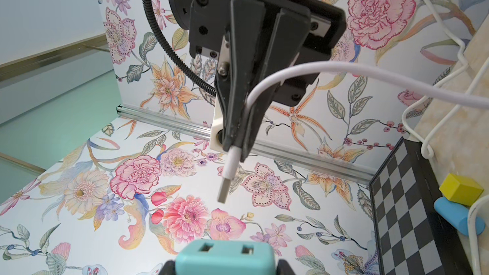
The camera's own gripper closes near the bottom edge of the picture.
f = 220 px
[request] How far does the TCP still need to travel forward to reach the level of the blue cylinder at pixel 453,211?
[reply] 18.6 centimetres.
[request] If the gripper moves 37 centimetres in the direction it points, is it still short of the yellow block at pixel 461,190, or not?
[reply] No.
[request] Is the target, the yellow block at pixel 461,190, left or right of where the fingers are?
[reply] Right.
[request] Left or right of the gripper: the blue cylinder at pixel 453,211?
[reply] Right.
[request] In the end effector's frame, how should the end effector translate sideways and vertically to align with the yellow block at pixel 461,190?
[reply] Right: 33.6 centimetres, then down: 10.8 centimetres.
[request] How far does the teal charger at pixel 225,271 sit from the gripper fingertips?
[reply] 1.4 centimetres.
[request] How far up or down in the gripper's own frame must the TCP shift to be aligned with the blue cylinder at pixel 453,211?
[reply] Down: 13.5 centimetres.
